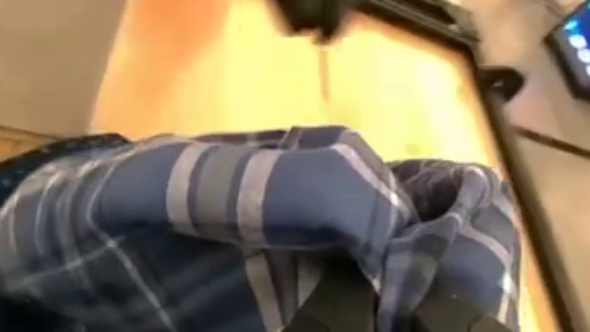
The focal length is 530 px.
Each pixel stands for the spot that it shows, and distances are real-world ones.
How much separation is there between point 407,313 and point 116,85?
373 millimetres

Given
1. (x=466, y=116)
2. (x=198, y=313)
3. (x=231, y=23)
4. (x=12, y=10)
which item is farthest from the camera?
(x=466, y=116)

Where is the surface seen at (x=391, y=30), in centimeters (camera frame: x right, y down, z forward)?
(11.9, -16.5, 65.3)

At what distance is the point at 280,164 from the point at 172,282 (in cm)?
4.1

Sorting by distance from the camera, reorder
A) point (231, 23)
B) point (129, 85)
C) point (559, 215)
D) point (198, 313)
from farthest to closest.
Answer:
point (559, 215) → point (231, 23) → point (129, 85) → point (198, 313)

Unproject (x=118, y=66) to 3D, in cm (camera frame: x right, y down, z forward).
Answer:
(-13.5, -7.6, 41.8)

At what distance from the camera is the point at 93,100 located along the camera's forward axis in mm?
325

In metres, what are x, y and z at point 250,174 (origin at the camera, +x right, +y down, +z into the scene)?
(-0.008, 0.002, 0.101)

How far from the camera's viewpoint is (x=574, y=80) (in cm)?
304.0

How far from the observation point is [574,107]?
2923mm

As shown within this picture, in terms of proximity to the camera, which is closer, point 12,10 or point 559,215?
point 12,10

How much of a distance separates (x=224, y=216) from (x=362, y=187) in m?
0.026

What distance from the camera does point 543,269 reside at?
20.71 inches

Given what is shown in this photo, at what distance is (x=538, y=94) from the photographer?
2.802 metres

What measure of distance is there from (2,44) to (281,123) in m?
0.235

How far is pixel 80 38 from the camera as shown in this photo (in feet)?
0.930

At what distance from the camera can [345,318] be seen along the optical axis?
0.073 m

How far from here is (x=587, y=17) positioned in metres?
3.114

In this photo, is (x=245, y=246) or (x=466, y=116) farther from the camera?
(x=466, y=116)

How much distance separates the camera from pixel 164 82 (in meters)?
0.431

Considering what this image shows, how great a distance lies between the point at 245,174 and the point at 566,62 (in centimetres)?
350.4

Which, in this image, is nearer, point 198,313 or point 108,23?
point 198,313

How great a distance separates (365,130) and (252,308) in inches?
16.61
